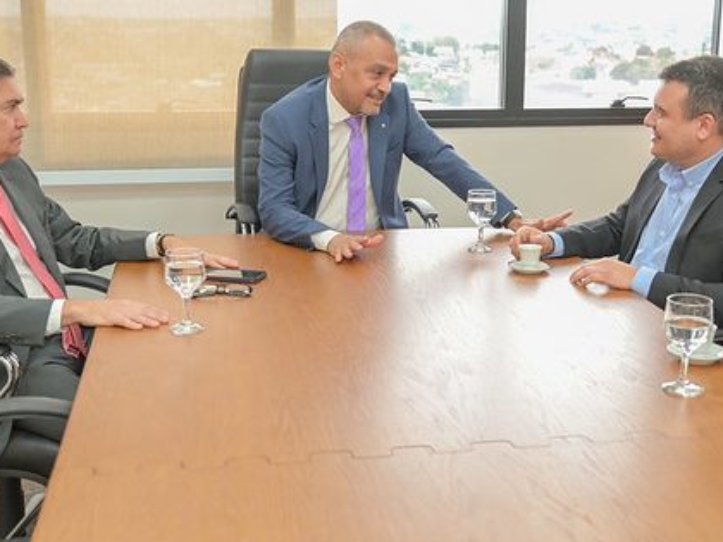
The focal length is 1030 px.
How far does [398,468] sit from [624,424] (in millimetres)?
359

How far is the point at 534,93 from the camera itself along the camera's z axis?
4.36 meters

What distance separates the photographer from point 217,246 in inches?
107

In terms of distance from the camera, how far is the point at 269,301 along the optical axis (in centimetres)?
217

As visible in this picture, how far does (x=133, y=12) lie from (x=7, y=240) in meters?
1.73

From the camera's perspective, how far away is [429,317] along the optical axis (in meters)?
2.04

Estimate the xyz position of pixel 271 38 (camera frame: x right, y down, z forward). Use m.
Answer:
(-0.34, -0.89, 4.00)

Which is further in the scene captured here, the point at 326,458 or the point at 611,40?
the point at 611,40

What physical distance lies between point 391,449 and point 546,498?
24cm

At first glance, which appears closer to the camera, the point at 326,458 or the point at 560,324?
the point at 326,458

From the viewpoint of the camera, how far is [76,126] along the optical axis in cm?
401

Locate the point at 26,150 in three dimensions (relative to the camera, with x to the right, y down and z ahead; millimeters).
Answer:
(-1237, -451, 4008)

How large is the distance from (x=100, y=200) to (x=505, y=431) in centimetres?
293

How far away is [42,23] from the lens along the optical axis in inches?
154

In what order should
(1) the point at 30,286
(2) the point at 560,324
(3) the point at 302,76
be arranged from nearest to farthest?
1. (2) the point at 560,324
2. (1) the point at 30,286
3. (3) the point at 302,76

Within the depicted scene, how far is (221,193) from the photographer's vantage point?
4.14m

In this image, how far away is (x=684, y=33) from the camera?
14.5 ft

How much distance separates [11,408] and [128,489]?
57cm

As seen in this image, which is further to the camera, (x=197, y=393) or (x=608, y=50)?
(x=608, y=50)

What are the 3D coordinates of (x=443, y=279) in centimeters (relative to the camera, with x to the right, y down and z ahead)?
(19, 2, 234)

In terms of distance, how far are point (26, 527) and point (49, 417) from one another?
664 mm

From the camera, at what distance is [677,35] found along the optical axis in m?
4.42

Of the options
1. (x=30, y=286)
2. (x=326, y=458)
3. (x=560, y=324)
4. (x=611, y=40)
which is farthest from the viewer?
(x=611, y=40)
